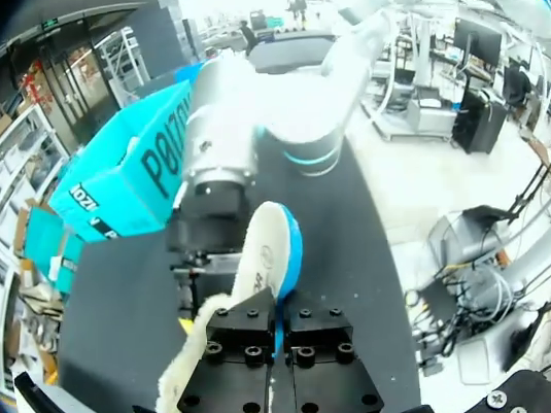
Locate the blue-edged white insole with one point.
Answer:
[269,253]

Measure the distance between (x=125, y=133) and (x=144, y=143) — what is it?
0.386 m

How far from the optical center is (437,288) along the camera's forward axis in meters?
0.720

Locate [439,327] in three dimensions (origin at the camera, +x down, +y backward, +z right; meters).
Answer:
(0.502, -0.616, 0.691)

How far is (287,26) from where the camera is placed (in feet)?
6.962

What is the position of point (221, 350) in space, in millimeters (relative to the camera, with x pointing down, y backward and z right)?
(53, -66, -20)

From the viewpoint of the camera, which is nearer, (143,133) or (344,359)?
(344,359)

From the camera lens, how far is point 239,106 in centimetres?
24.1

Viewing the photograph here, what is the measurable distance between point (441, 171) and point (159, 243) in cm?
176.0

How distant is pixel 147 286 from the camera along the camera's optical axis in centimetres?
29.2

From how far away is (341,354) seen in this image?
6.5cm

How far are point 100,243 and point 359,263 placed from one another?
0.517 m

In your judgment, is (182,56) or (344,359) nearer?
(344,359)

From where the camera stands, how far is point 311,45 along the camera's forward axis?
1.224m

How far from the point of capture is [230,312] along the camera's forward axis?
8.3 cm

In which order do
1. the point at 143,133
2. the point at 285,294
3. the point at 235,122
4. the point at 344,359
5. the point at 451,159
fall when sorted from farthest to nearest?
the point at 451,159
the point at 143,133
the point at 235,122
the point at 285,294
the point at 344,359

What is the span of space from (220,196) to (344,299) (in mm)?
193

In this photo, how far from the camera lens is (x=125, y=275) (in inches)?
12.19
